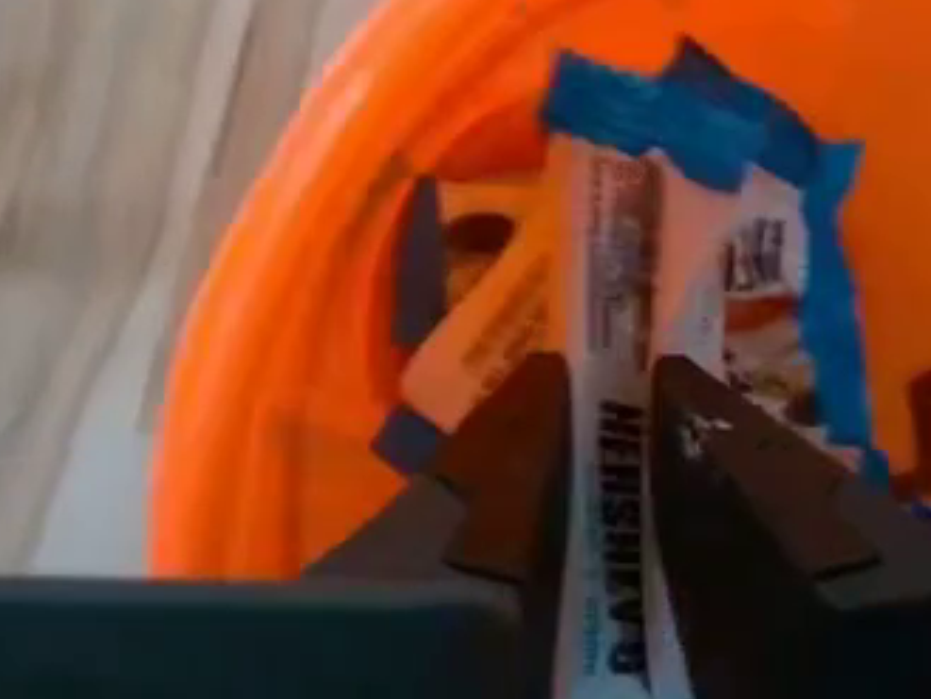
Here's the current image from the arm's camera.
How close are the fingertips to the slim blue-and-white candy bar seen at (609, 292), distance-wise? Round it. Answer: 2 cm from the fingertips.
